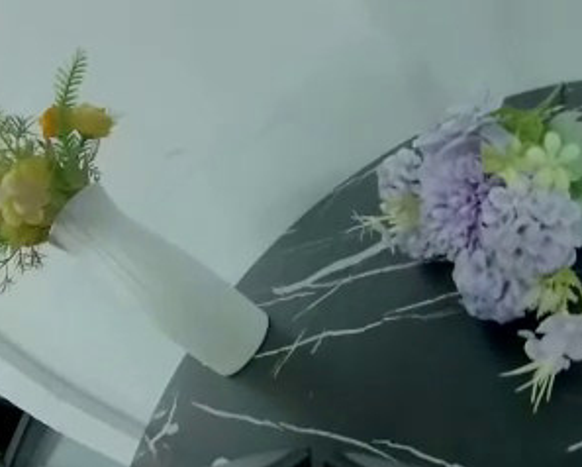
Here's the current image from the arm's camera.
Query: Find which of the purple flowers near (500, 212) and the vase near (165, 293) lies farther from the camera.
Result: The vase.
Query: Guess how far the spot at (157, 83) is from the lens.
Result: Roughly 47.2 centimeters.
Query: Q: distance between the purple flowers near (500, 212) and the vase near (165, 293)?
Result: Roughly 27.5 centimeters.
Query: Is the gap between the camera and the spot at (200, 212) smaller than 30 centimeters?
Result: No.
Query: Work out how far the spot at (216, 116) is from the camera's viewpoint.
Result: Roughly 49.8 centimeters.
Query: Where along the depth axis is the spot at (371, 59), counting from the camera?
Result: Roughly 50.4 centimeters.
